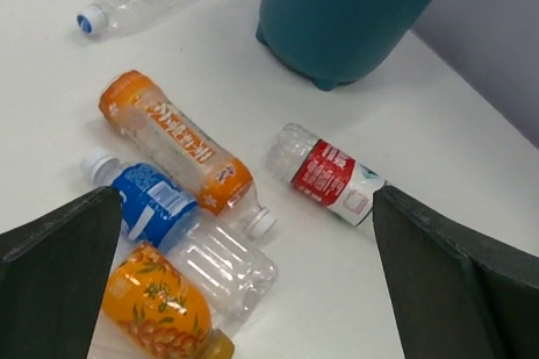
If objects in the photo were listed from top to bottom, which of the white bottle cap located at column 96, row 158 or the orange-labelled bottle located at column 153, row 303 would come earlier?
The white bottle cap
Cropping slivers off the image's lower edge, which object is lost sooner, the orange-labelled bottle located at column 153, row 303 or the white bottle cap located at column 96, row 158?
The orange-labelled bottle
